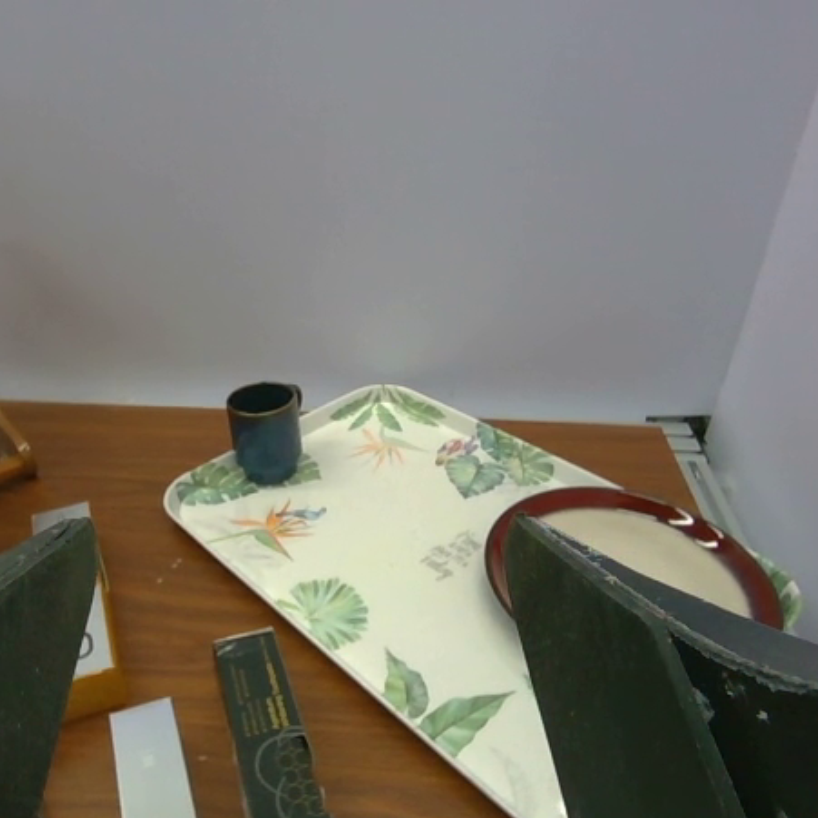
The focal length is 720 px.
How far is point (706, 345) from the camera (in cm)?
71.6
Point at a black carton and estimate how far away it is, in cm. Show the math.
Position in the image: (280, 751)
Opposite edges: (239, 767), (310, 746)
Span in the image = sqrt((310 - 239)^2 + (767 - 746)^2) = 74 px
Real span ≈ 4.1 cm
Distance from the camera = focal length * real span / span in the image = 720 * 4.1 / 74 = 39.9 cm
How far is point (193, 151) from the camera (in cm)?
68.7
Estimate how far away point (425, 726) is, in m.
0.452
